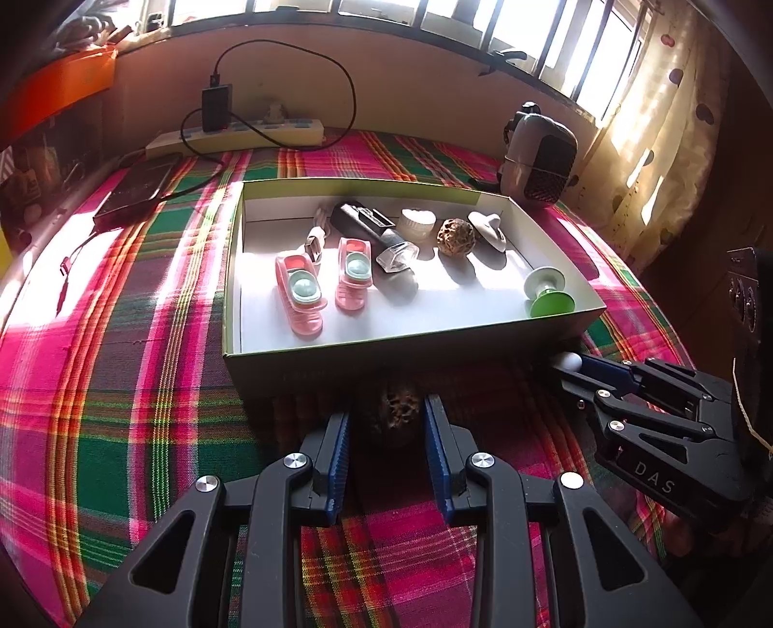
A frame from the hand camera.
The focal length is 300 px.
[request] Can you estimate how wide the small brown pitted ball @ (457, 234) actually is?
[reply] About 0.028 metres
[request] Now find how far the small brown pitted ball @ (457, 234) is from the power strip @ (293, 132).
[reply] About 0.279 metres
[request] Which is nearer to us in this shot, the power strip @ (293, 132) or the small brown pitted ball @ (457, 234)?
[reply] The small brown pitted ball
